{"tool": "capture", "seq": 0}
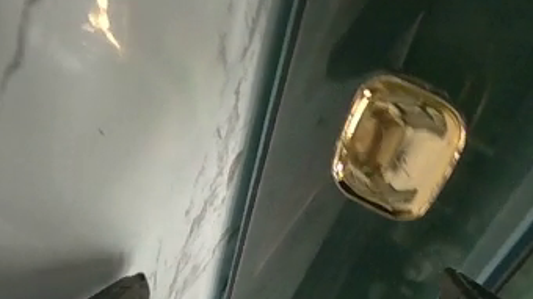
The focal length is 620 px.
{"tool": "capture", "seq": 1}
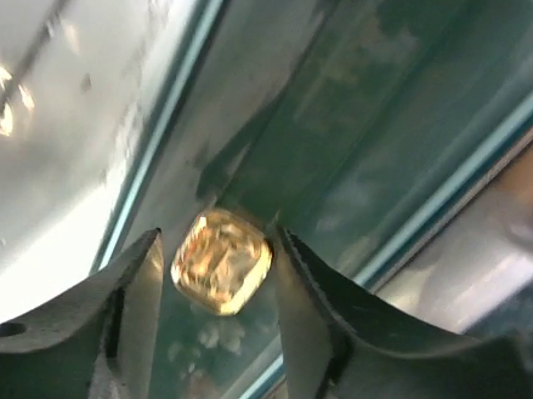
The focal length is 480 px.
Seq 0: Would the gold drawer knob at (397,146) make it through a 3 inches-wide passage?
Yep
